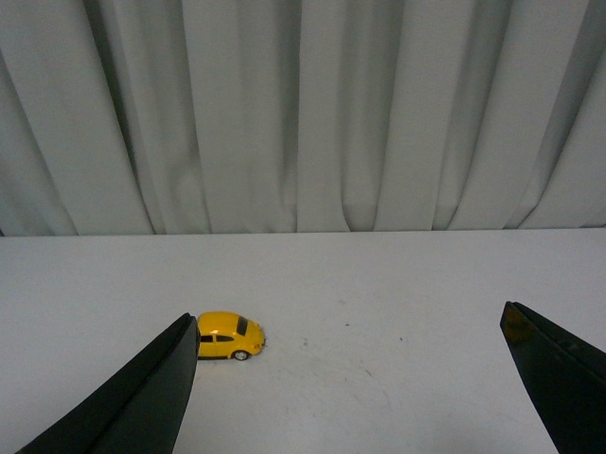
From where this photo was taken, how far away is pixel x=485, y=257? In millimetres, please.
About 606 millimetres from the camera.
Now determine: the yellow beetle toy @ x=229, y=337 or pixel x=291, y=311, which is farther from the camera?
Looks like pixel x=291, y=311.
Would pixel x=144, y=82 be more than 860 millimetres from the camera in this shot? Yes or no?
no
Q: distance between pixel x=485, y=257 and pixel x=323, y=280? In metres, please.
0.271 metres
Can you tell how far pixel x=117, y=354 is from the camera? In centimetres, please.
I'd say 42.2 centimetres.
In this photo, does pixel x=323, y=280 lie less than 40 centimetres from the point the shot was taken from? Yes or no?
no
